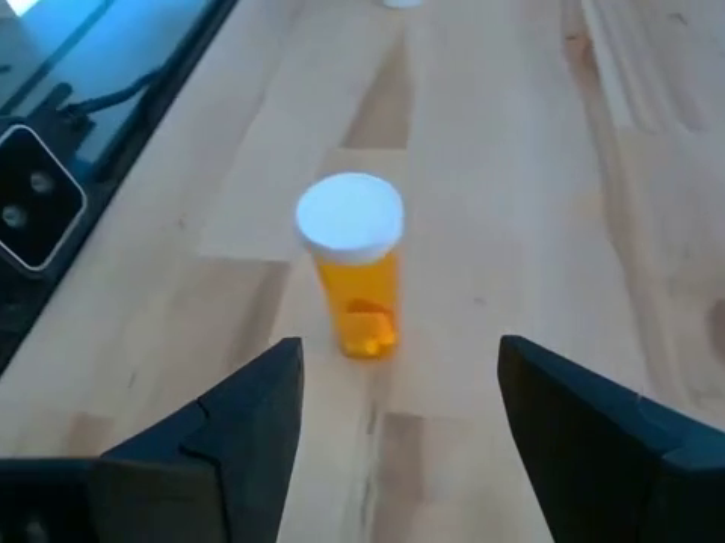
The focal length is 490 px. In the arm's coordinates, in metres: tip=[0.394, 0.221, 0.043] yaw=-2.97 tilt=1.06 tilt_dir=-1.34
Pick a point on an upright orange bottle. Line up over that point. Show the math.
Upright orange bottle: pixel (354, 264)
Spot straight below the gripper: (416, 439)
Error right in the picture ~ -0.012 m
Error up in the picture ~ 0.022 m
Picture right, in the arm's axes = (cos(yaw), sin(yaw)) = (cos(-2.97), sin(-2.97)) = (-0.985, -0.171)
Picture up, in the arm's axes = (-sin(yaw), cos(yaw)) = (0.171, -0.985)
Move = error right * picture right + error up * picture up = -0.012 * (-0.985, -0.171) + 0.022 * (0.171, -0.985) = (0.016, -0.020) m
New position = tip + move = (0.394, 0.221) + (0.016, -0.020) = (0.410, 0.201) m
Length of the move = sqrt(0.016**2 + (-0.020)**2) = 0.026 m
Lined up already (within 0.02 m)? 0.026 >= 0.02, so no
